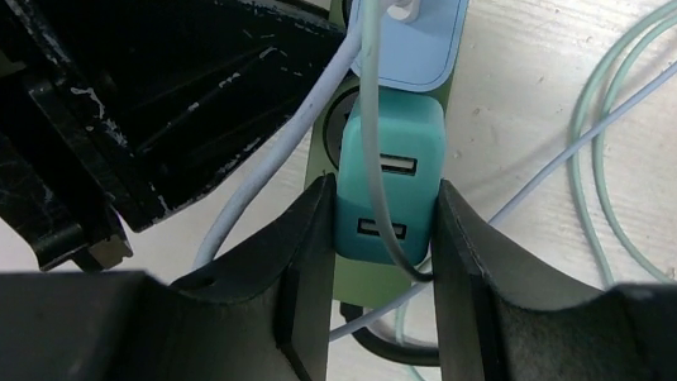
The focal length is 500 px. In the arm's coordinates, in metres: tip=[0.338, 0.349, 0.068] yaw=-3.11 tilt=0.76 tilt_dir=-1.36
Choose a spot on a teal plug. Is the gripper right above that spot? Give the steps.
Teal plug: at (410, 118)
Spot straight below the gripper: (383, 191)
Offset right in the image ≈ 0.010 m
Offset up in the image ≈ 0.024 m
Image right, in the arm's axes = (cos(yaw), sin(yaw)) = (cos(-3.11), sin(-3.11)) = (-1.000, -0.032)
Image up, in the arm's axes = (-sin(yaw), cos(yaw)) = (0.032, -1.000)
Move = offset right × image right + offset up × image up = 0.010 × (-1.000, -0.032) + 0.024 × (0.032, -1.000) = (-0.009, -0.024) m
New position = tip + move = (0.338, 0.349) + (-0.009, -0.024) = (0.329, 0.325) m
Length of the move = √((-0.009)² + (-0.024)²) = 0.026 m
Lined up (within 0.02 m)? 0.026 ≥ 0.02, so no
